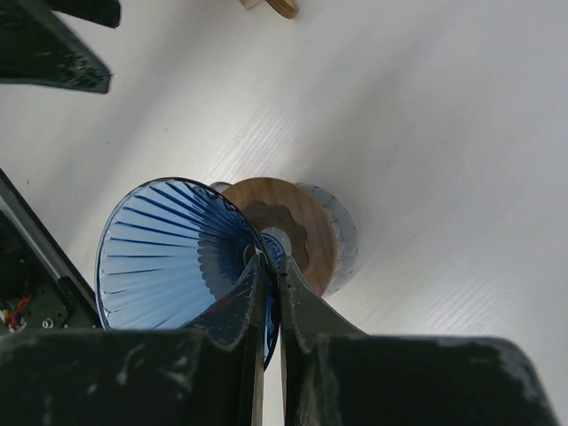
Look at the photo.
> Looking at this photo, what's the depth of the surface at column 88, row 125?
43.0 cm
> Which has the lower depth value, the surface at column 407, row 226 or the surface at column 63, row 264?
the surface at column 407, row 226
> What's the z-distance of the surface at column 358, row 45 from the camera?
31.5 cm
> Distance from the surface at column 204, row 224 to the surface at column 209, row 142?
21.3 cm
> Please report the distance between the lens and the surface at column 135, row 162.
40.5 cm
